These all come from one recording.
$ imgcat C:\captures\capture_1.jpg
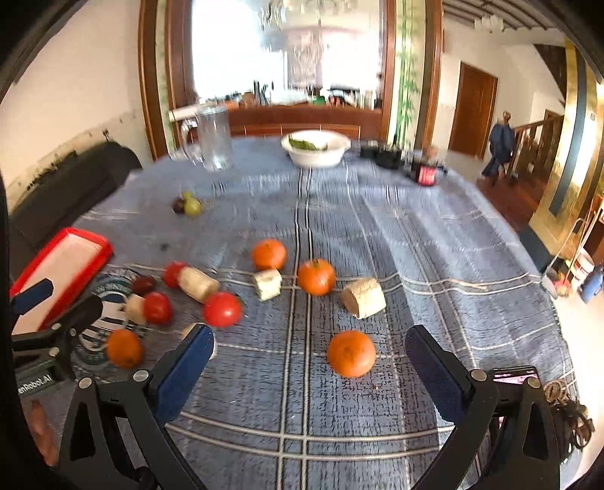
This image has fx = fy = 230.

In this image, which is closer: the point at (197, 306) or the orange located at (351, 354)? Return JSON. {"answer": "orange located at (351, 354)"}
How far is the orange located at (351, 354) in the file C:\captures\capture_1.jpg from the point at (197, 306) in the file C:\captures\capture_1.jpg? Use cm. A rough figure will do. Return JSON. {"answer_cm": 15}
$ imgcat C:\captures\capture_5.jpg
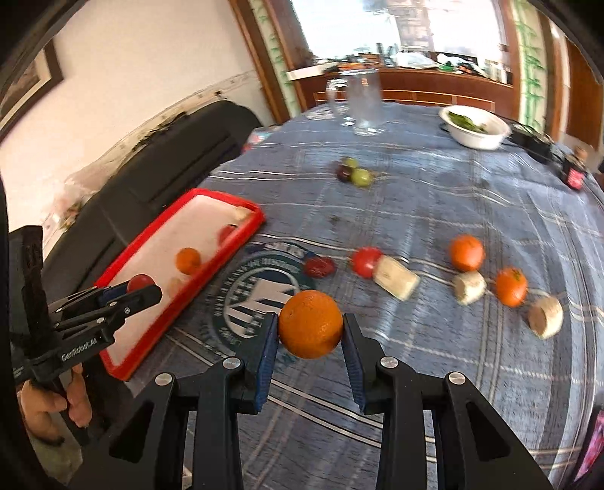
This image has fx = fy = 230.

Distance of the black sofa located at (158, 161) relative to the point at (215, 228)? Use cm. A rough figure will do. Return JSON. {"answer_cm": 88}
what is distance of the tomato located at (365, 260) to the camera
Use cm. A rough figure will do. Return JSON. {"answer_cm": 21}
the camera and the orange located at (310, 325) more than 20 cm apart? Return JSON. {"answer": false}
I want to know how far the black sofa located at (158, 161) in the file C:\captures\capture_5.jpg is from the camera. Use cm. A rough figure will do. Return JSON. {"answer_cm": 86}
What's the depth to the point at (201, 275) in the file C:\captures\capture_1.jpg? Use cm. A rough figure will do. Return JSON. {"answer_cm": 21}
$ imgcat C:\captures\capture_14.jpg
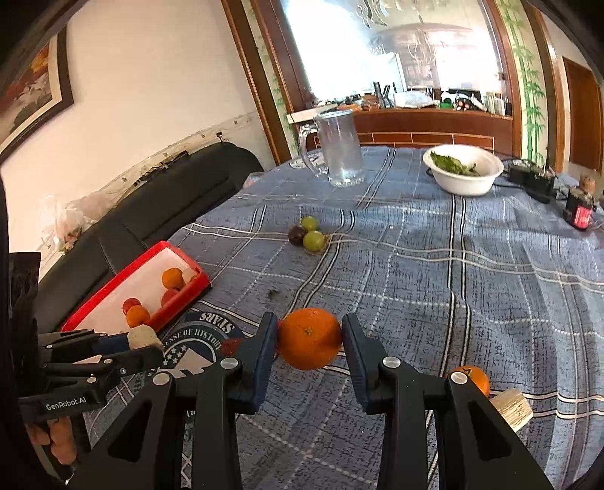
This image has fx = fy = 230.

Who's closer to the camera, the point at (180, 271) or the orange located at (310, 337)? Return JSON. {"answer": "orange located at (310, 337)"}
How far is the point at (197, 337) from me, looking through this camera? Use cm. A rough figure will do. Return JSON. {"answer_cm": 22}
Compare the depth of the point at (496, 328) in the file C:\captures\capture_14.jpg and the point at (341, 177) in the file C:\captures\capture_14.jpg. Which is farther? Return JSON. {"answer": "point at (341, 177) in the file C:\\captures\\capture_14.jpg"}
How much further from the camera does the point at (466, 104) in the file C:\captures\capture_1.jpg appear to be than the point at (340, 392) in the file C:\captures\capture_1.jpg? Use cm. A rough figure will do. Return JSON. {"answer_cm": 290}
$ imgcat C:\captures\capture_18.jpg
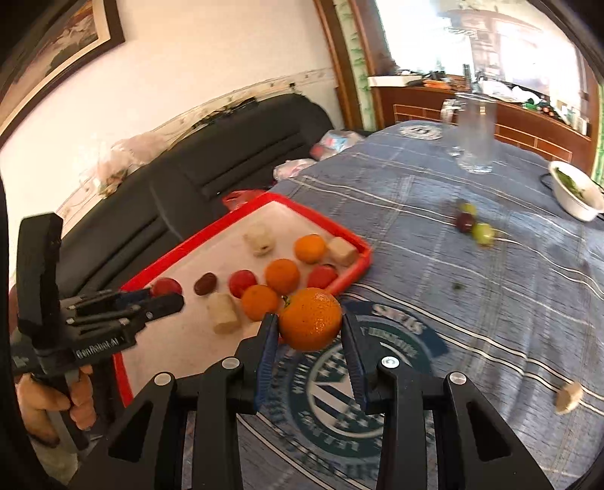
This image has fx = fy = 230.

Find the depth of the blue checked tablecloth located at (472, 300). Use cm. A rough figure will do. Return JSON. {"answer_cm": 18}
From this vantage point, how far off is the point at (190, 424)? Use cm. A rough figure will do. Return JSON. {"answer_cm": 13}
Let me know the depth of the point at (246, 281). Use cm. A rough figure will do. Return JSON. {"answer_cm": 22}
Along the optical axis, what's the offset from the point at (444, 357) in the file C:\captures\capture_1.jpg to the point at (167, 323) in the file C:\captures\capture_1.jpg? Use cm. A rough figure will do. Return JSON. {"answer_cm": 12}
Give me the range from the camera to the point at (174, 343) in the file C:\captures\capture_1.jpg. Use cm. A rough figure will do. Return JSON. {"answer_cm": 17}
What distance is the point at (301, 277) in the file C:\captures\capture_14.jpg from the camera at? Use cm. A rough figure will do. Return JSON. {"answer_cm": 26}
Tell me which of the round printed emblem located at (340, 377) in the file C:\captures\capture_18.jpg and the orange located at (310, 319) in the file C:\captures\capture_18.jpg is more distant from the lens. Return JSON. {"answer": "round printed emblem"}
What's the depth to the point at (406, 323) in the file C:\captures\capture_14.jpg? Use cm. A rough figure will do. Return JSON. {"answer_cm": 18}
